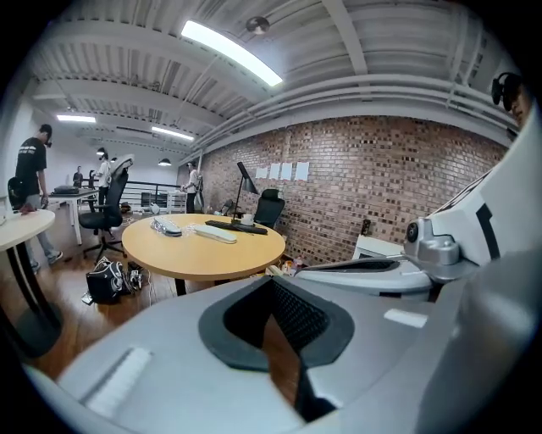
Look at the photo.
> Locate any footwear and estimate the distance from the camera (m). Return JSON.
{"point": [213, 234], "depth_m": 0.67}
> For my depth test, please say which of the spot at pixel (350, 258) and the spot at pixel (286, 140) is the farther object. Return JSON.
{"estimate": "spot at pixel (286, 140)"}
> What's the distance from my viewpoint to the spot at pixel (349, 219) in m? Return JSON.
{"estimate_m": 1.53}
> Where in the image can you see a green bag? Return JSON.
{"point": null}
